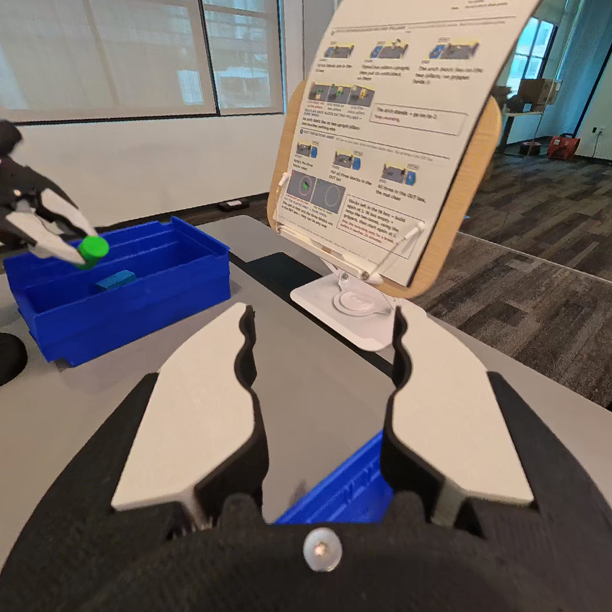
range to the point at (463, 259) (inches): 93
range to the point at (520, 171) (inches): 186
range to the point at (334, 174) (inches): 19
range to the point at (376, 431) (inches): 15
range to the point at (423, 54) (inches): 15
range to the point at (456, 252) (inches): 97
